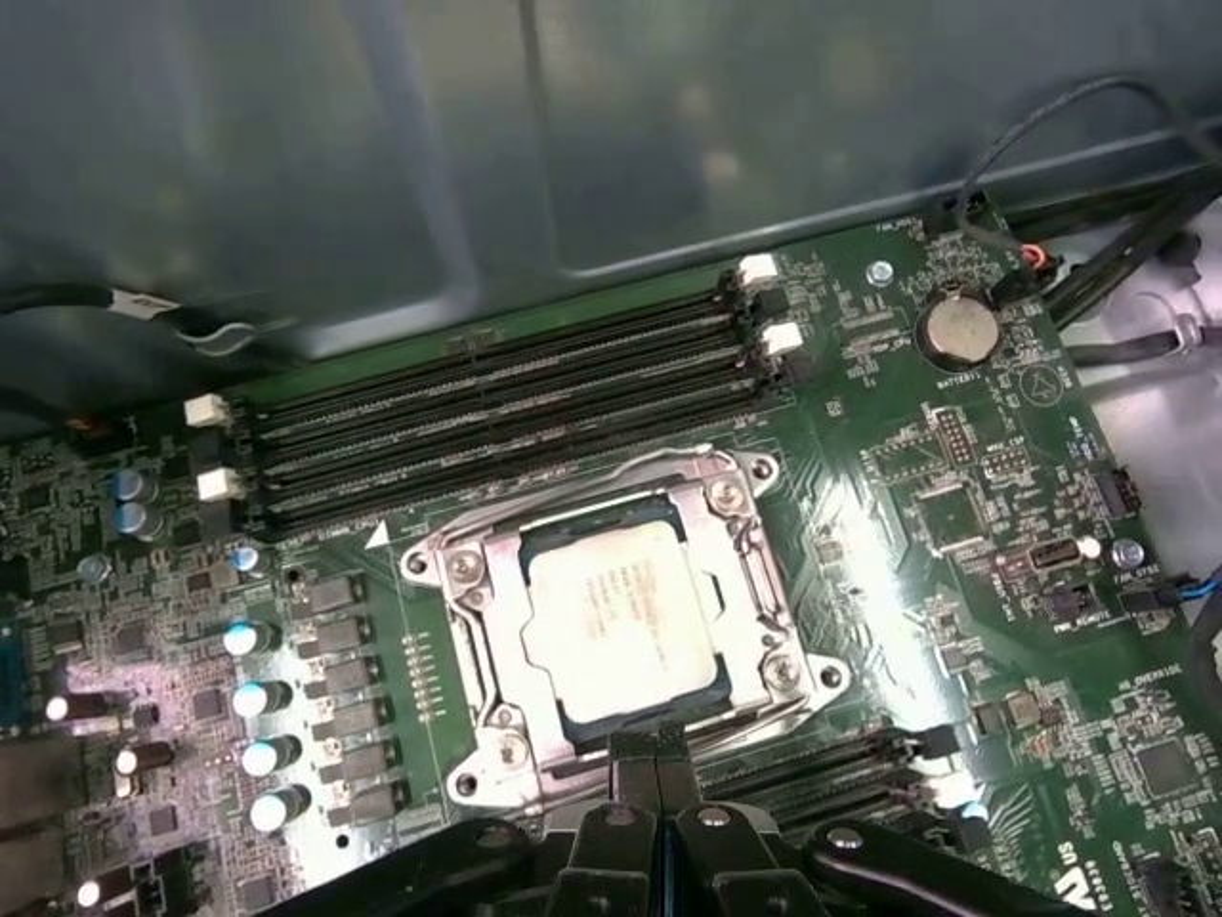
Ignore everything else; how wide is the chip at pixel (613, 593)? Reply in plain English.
Around 4.4 cm across.

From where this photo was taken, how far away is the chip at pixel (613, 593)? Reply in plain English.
About 18.8 cm from the camera.

